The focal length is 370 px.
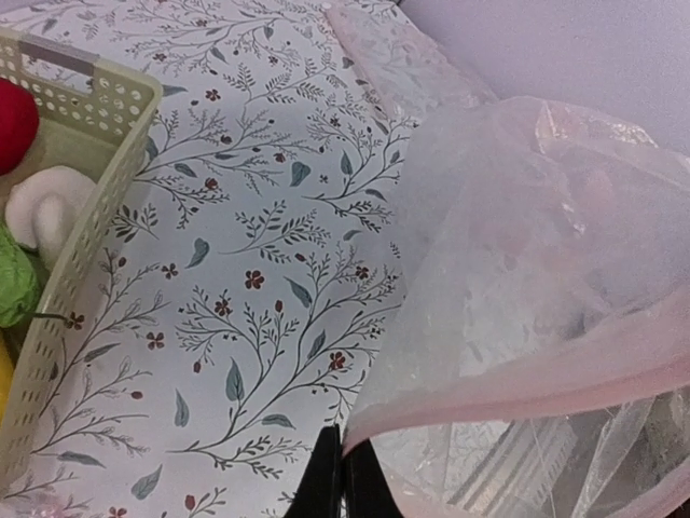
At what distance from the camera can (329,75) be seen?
1.442 ft

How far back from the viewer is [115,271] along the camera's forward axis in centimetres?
23.9

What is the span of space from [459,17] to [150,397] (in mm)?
805

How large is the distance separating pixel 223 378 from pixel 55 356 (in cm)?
12.5

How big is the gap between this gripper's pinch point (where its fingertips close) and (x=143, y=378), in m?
0.193

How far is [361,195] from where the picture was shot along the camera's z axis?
382mm

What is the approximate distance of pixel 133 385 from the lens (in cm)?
21.7

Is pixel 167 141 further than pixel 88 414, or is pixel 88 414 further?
pixel 167 141

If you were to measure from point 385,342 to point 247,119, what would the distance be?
257 millimetres

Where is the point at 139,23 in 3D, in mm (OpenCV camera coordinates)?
(-238, -272, 330)

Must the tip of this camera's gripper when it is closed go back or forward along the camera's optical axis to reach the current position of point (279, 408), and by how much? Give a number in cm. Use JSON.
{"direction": "forward", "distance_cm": 16.8}

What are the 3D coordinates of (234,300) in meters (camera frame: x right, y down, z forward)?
(-0.084, 0.036, 0.278)

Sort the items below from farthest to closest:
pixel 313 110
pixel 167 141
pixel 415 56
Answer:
pixel 415 56
pixel 313 110
pixel 167 141

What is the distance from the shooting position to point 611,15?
410mm

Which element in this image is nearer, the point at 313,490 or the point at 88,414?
the point at 313,490

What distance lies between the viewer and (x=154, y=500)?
19.1 centimetres

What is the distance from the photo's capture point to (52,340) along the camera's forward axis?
0.177 meters

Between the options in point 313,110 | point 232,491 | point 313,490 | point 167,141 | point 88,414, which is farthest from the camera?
point 313,110

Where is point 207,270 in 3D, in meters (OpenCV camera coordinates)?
(-0.105, 0.013, 0.276)

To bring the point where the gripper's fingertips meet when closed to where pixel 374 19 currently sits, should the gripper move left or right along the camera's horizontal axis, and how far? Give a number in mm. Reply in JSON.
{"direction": "right", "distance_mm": 59}

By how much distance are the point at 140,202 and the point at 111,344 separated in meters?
0.116

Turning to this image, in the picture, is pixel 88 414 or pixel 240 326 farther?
pixel 240 326

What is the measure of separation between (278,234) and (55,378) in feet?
0.711

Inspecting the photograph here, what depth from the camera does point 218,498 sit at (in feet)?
0.696

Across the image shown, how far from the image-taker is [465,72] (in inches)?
24.51

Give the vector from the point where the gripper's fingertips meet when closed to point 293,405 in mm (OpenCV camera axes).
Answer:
(-37, 65, 174)

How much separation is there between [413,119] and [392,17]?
29.6cm
